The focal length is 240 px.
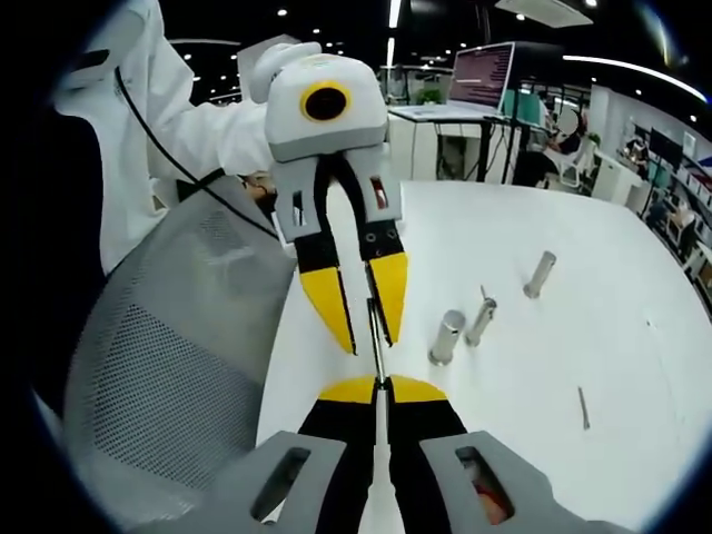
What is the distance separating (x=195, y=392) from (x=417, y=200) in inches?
18.69

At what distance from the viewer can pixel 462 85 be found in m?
0.56

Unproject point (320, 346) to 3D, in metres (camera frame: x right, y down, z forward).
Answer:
(-0.052, 0.077, 0.234)

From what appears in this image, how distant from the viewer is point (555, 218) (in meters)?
0.40

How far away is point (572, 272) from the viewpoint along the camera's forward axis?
0.28m

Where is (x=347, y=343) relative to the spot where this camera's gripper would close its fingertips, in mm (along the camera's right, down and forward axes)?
(-16, -26, -11)

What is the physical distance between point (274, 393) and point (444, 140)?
253.6 cm

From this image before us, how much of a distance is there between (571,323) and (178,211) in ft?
1.61

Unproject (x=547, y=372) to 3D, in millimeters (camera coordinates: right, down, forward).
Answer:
(189, 106, 182)

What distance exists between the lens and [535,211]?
16.52 inches

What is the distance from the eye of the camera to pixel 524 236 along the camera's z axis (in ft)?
1.16

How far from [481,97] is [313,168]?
656 mm

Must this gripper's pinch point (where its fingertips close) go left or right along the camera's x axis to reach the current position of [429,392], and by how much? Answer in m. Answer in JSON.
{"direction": "right", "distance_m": 0.020}

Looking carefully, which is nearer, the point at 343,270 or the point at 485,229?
the point at 343,270

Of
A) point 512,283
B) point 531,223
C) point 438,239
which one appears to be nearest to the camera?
point 512,283

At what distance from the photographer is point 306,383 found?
204 mm

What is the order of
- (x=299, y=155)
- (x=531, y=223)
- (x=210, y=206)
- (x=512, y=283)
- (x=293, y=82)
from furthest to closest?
(x=531, y=223), (x=512, y=283), (x=210, y=206), (x=299, y=155), (x=293, y=82)

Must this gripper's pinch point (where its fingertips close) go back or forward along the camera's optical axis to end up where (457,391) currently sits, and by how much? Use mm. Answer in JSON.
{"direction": "forward", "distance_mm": 63}

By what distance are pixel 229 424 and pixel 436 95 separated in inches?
141.30

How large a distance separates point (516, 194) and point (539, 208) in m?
0.07

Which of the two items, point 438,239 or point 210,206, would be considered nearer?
point 210,206

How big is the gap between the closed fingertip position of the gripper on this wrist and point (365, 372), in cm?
9.2

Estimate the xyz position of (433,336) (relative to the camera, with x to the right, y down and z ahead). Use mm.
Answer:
(65, 67, 235)

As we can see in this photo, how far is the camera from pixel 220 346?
8.17 inches

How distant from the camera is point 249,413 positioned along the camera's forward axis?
0.20m

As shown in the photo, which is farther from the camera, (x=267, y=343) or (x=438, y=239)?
(x=438, y=239)

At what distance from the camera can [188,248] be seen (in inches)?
7.91
